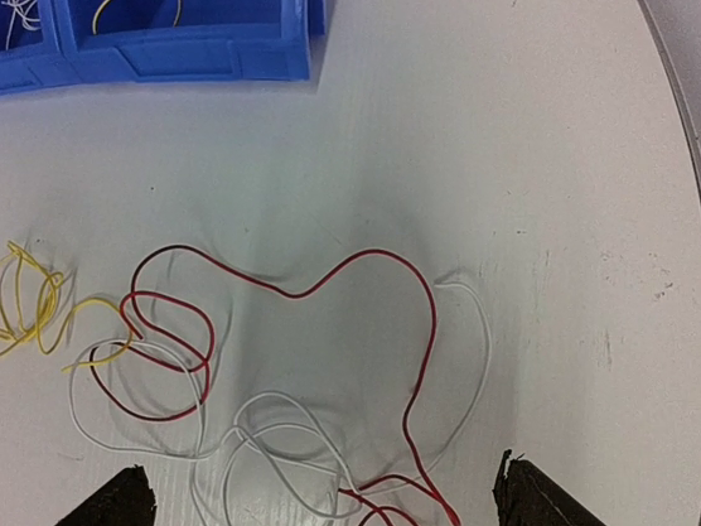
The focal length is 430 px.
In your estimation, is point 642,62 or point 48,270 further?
point 642,62

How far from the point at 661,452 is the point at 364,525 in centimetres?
17.6

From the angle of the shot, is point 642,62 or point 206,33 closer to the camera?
point 206,33

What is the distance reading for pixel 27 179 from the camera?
9.39 inches

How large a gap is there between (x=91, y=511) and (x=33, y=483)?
19.5 cm

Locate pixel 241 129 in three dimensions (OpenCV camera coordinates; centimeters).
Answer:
(-6.5, -8.1, 24.6)

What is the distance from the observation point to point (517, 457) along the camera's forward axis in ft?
0.638

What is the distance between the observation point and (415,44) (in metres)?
0.267

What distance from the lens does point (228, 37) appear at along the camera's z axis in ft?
0.658

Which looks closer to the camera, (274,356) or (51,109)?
(274,356)

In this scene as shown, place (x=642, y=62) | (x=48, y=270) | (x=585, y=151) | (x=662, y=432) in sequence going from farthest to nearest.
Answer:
(x=642, y=62) → (x=585, y=151) → (x=48, y=270) → (x=662, y=432)

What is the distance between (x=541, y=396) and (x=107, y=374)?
9.08 inches

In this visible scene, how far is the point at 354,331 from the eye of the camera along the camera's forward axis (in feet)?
0.698

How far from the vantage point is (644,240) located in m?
0.229

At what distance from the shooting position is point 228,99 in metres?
0.253

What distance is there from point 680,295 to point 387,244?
0.191m

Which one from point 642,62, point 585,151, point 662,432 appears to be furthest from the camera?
point 642,62

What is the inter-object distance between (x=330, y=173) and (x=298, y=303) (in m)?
0.075

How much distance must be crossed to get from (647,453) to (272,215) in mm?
254

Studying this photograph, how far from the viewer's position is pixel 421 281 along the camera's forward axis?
8.57 inches

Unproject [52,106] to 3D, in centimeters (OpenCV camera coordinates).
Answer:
(-22.1, -12.0, 25.6)

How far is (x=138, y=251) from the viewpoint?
22.4 centimetres

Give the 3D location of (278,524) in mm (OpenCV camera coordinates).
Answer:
(-34, 128, 184)
